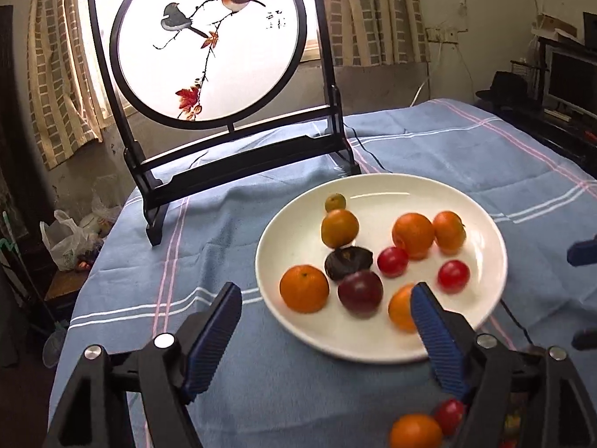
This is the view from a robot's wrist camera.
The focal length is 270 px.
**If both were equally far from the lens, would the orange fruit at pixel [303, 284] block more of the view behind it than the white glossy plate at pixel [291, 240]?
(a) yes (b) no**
b

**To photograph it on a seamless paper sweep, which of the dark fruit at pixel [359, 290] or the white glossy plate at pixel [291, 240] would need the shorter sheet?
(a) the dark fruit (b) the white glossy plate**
a

